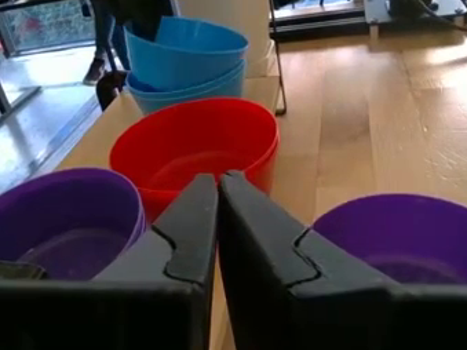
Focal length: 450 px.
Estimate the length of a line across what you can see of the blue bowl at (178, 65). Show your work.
Actual size ≈ 11.6 cm
Edge pixels: (131, 60), (246, 40)
Size in the image = sqrt((246 - 131)^2 + (60 - 40)^2) = 117 px
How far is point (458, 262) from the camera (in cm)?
27.7
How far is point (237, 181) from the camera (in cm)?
9.6
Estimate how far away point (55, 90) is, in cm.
330.0
